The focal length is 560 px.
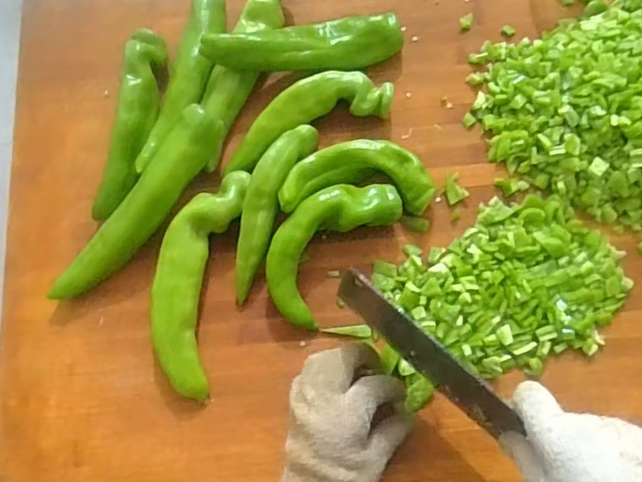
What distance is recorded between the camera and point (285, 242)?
0.473 m

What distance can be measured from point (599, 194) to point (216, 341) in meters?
0.371

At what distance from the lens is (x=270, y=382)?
1.599 ft

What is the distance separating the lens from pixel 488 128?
536 millimetres

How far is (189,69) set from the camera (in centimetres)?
53.3

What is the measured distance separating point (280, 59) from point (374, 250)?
7.75 inches

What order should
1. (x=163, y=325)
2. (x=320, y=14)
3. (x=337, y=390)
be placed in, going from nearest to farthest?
(x=337, y=390), (x=163, y=325), (x=320, y=14)

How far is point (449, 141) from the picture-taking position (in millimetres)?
544

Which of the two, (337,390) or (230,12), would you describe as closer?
(337,390)

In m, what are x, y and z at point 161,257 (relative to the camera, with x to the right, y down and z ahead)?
(-0.139, 0.014, 0.487)

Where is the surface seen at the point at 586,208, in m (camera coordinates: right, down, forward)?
(0.245, -0.030, 0.512)

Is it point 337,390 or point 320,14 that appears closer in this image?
point 337,390

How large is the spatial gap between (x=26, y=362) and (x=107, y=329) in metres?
0.074

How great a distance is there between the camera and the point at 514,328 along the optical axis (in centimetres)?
48.4

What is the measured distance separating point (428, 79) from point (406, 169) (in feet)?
0.414

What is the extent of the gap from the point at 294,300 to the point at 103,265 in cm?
17.4

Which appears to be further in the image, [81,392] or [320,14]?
[320,14]

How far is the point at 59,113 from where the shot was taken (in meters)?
0.561

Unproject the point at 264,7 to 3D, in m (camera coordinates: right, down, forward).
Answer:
(-0.055, -0.229, 0.545)

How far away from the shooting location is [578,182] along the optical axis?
1.670 ft

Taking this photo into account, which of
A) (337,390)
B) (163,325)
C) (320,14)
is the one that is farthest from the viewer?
(320,14)

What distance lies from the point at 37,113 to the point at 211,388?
32.4 centimetres

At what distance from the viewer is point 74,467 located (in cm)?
48.0
